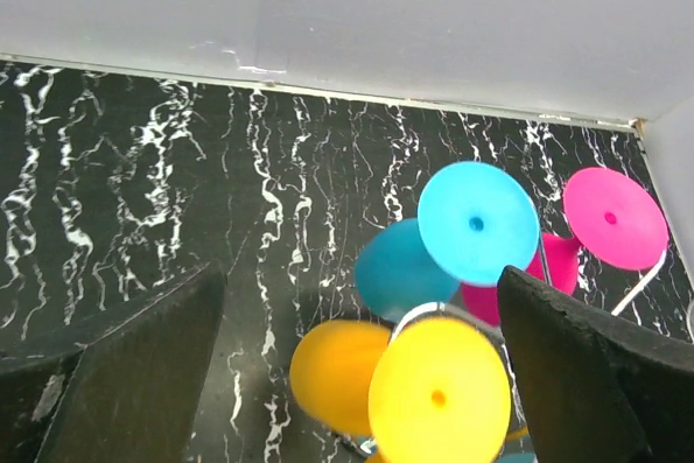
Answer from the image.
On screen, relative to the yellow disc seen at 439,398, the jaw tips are higher.
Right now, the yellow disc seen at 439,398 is 104 millimetres from the gripper tips.
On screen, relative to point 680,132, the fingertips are lower.
